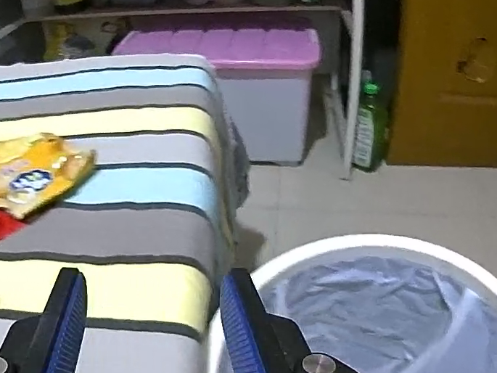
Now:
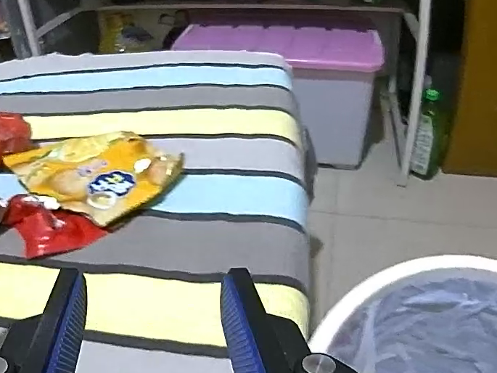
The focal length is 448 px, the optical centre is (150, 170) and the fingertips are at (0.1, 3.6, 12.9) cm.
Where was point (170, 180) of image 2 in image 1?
[82, 175]
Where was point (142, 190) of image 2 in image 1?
[57, 185]
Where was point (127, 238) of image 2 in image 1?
[41, 228]
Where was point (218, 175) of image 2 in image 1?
[128, 168]
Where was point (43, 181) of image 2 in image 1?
out of view
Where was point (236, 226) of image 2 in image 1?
[139, 213]
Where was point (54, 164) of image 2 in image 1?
out of view
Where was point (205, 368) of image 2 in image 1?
[130, 341]
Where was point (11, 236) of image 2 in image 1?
out of view
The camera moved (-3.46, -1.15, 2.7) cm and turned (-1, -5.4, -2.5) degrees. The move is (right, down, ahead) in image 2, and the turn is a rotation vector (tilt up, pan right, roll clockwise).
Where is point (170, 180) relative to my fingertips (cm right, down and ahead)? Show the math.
In image 1: (82, 175)
Lens distortion: small
With the camera's turn undone = (82, 175) rotated by (1, 5.4, 2.5) degrees = (125, 165)
Disparity in x = 125 - 170 = -45 px
Pixels from centre = 125 - 150 = -25 px
Depth = (focal length · move right - pixels from centre · move ahead) / disparity = (448 · (-3.46) - (-25) · 2.7) / (-45) = (-1550.08 - (-67.5)) / (-45) = -1482.58 / (-45) = 32.9 cm
Right of the camera = (x - centre x) · depth / focal length = (170 - 150) · 32.9 / 448 = 1.5 cm
Down from the camera = (y - centre y) · depth / focal length = (180 - 170) · 32.9 / 448 = 0.7 cm
From the fingertips = (right, down, depth) - fingertips = (1.5, 0.7, 32.9) - (0.1, 3.6, 12.9) = (1.4, -2.9, 20.0) cm
Between the fingers? no
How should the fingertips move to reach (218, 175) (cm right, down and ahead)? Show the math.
In image 1: (128, 168)
Lens distortion: small
With the camera's turn undone = (128, 168) rotated by (1, 5.4, 2.5) degrees = (171, 160)
Disparity in x = 171 - 218 = -47 px
Pixels from centre = 171 - 150 = 21 px
Depth = (focal length · move right - pixels from centre · move ahead) / disparity = (448 · (-3.46) - 21 · 2.7) / (-47) = (-1550.08 - 56.7) / (-47) = -1606.78 / (-47) = 34.2 cm
Right of the camera = (x - centre x) · depth / focal length = (218 - 150) · 34.2 / 448 = 5.2 cm
Down from the camera = (y - centre y) · depth / focal length = (175 - 170) · 34.2 / 448 = 0.4 cm
From the fingertips = (right, down, depth) - fingertips = (5.2, 0.4, 34.2) - (0.1, 3.6, 12.9) = (5.1, -3.2, 21.3) cm
Between the fingers? no
